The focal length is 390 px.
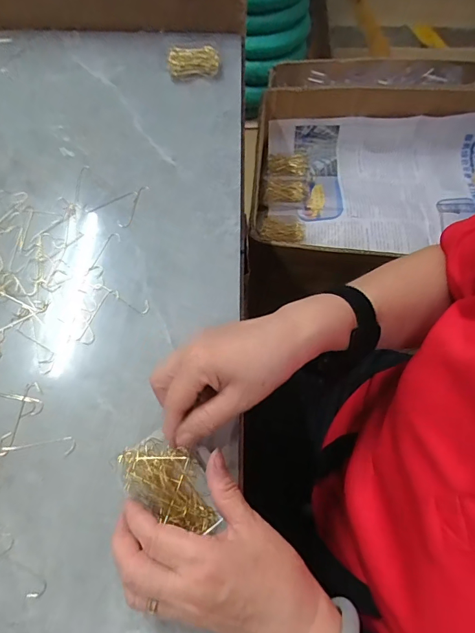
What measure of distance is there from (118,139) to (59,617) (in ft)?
1.627

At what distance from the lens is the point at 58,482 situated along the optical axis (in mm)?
316

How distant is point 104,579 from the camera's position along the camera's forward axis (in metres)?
0.288

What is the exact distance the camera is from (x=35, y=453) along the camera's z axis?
0.326m

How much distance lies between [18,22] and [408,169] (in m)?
0.717

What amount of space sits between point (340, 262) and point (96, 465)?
0.387m

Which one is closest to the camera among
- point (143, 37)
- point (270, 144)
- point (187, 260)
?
point (187, 260)

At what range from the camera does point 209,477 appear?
0.921 ft

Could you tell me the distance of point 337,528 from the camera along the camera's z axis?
374 mm

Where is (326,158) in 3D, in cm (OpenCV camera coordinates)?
(17.5, -31.2, 77.2)

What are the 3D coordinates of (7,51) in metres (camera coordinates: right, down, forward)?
(-0.361, -0.416, 0.614)

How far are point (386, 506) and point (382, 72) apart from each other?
117.8cm

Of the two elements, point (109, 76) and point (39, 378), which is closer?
point (39, 378)

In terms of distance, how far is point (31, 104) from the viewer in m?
0.545

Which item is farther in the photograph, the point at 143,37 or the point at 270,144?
the point at 270,144

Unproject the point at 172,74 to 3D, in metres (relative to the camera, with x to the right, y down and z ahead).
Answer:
(-0.095, -0.353, 0.570)

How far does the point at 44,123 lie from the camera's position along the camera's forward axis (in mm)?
522

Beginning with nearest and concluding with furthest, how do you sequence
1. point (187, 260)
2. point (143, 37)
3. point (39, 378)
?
point (39, 378)
point (187, 260)
point (143, 37)

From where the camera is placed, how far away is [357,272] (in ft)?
1.782

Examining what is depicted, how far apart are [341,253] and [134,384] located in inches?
12.82

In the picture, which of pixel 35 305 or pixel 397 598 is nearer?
pixel 397 598

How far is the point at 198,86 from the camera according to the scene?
1.869 ft

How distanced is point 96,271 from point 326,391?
31.7 cm
